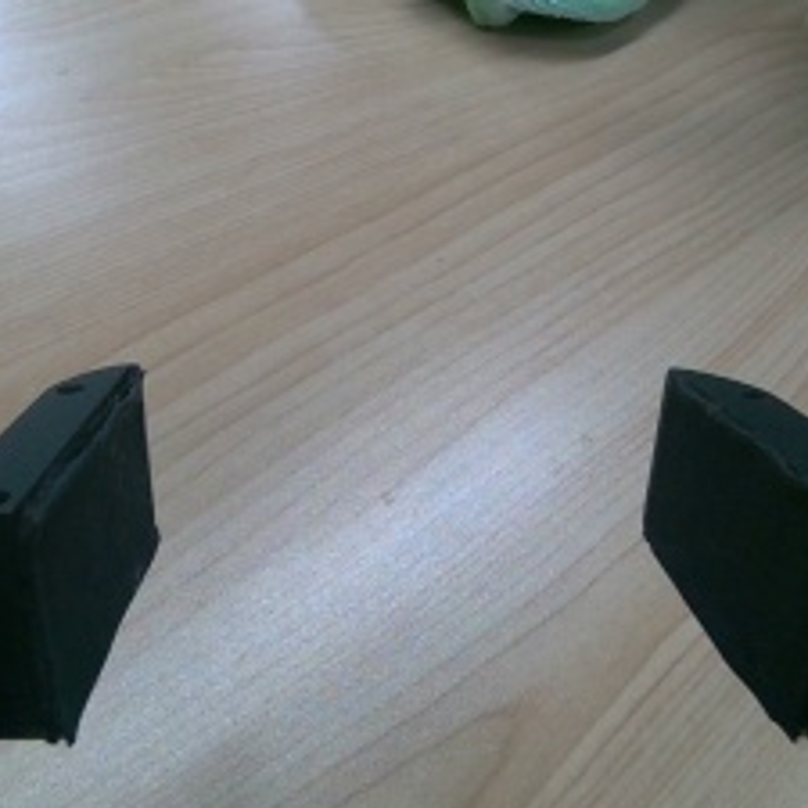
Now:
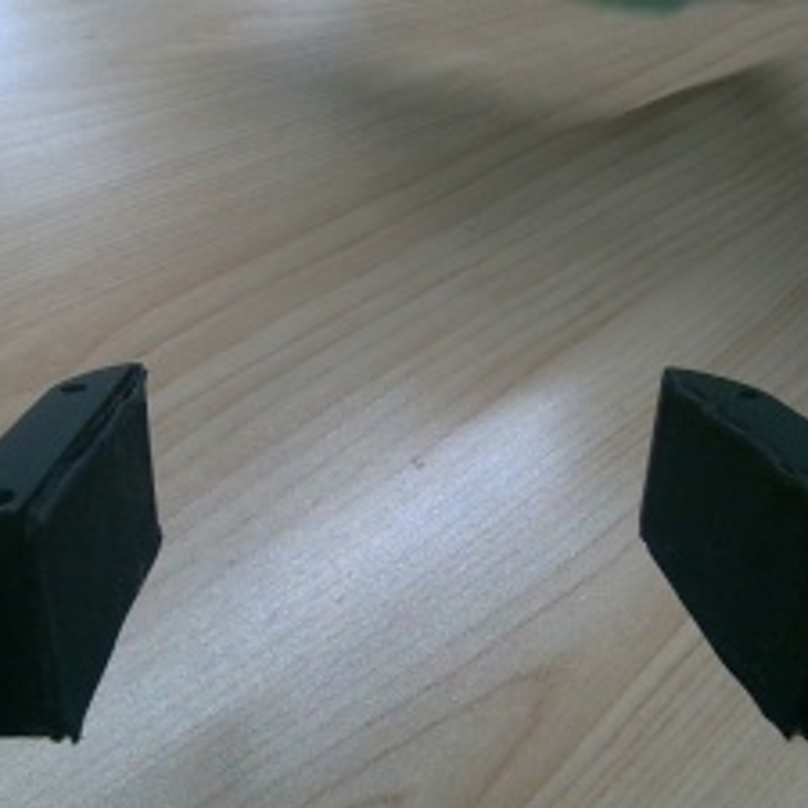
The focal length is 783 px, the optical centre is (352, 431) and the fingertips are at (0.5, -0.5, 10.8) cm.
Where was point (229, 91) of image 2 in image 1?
[202, 124]
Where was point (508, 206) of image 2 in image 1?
[477, 237]
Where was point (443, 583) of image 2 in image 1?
[412, 620]
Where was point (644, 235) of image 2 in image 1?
[613, 263]
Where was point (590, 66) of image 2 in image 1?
[559, 94]
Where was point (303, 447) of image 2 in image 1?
[272, 485]
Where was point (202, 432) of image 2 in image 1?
[172, 472]
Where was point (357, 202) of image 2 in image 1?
[328, 236]
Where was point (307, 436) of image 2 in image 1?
[276, 474]
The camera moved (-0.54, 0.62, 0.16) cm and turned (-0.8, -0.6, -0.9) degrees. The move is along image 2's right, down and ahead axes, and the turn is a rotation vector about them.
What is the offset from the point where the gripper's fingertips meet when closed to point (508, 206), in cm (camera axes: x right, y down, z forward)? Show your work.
Same point in image 1: (477, 237)
Lens distortion: small
Without the rotation = (477, 237) rotated by (0.8, 0.6, 0.9) degrees = (489, 227)
Disparity in y = 227 - 206 = 21 px
Pixels from centre = 227 - 431 = -204 px
Depth = (focal length × move down - pixels from centre × move ahead) / disparity = (783 × 0.62 - (-204) × 0.16) / 21 = (485.46 - (-32.64)) / 21 = 518.1 / 21 = 24.7 cm
Right of the camera = (x - centre x) × depth / focal length = (508 - 352) × 24.7 / 783 = 4.9 cm
Down from the camera = (y - centre y) × depth / focal length = (206 - 431) × 24.7 / 783 = -7.1 cm
From the fingertips = (right, down, depth) - fingertips = (4.9, -7.1, 24.7) - (0.5, -0.5, 10.8) = (4.4, -6.6, 13.9) cm
Would the fingertips close on that exact spot? no
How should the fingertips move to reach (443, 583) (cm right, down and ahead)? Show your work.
Same point in image 1: (412, 620)
Lens distortion: small
Without the rotation = (412, 620) rotated by (0.8, 0.6, 0.9) degrees = (417, 610)
Disparity in y = 610 - 583 = 27 px
Pixels from centre = 610 - 431 = 179 px
Depth = (focal length × move down - pixels from centre × move ahead) / disparity = (783 × 0.62 - 179 × 0.16) / 27 = (485.46 - 28.64) / 27 = 456.82 / 27 = 16.9 cm
Right of the camera = (x - centre x) × depth / focal length = (443 - 352) × 16.9 / 783 = 2.0 cm
Down from the camera = (y - centre y) × depth / focal length = (583 - 431) × 16.9 / 783 = 3.3 cm
From the fingertips = (right, down, depth) - fingertips = (2.0, 3.3, 16.9) - (0.5, -0.5, 10.8) = (1.5, 3.8, 6.1) cm
Would the fingertips close on that exact spot? no
